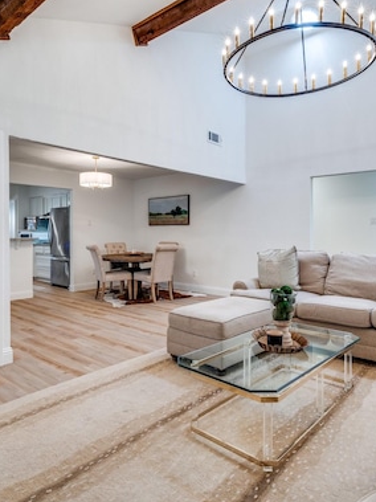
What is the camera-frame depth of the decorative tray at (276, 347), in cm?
235.2
